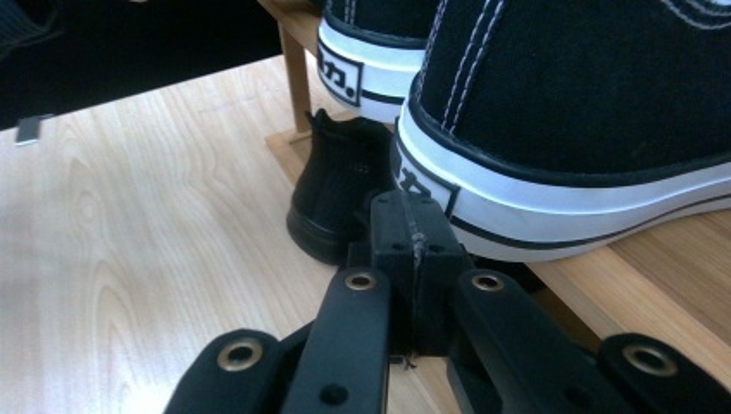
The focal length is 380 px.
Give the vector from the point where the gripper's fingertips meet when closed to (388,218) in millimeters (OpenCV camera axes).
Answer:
(-3, -3, -15)

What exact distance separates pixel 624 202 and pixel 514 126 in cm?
4.2

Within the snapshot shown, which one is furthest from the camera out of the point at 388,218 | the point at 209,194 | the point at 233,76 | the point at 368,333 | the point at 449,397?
the point at 233,76

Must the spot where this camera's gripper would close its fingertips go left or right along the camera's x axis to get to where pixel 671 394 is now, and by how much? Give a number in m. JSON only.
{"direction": "right", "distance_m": 0.032}

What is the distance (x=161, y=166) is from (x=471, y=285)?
1.344 feet

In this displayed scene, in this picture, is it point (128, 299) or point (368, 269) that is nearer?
point (368, 269)

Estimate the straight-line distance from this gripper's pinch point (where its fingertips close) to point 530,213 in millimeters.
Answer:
45

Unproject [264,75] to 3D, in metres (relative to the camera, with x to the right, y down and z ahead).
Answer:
(-0.140, -0.183, 0.521)

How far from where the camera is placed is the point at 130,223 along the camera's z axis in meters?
0.351

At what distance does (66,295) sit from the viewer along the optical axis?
0.994 feet

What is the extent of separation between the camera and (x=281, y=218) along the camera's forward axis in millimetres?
358

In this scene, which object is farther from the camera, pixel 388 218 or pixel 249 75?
pixel 249 75

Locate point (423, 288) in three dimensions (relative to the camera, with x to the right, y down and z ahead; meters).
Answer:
(0.013, 0.018, 0.081)

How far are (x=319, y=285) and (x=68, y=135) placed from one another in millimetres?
360

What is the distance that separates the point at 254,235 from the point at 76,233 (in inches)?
6.46

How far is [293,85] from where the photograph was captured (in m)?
0.383

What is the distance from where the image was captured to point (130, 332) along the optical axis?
284mm

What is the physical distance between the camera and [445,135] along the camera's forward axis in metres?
0.126

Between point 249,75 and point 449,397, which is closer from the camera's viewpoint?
point 449,397

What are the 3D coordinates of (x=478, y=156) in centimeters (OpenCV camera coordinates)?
(3.7, -1.6, 12.1)

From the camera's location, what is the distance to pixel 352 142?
0.839ft

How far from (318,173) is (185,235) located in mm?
155

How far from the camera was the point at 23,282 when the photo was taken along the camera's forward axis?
31.0 cm

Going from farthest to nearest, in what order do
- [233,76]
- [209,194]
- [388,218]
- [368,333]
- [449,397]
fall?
[233,76]
[209,194]
[449,397]
[388,218]
[368,333]

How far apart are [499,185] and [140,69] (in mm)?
671

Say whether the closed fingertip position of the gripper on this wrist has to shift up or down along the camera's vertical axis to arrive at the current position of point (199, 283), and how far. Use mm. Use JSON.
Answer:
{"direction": "down", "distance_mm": 58}

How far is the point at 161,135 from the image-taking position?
0.434 meters
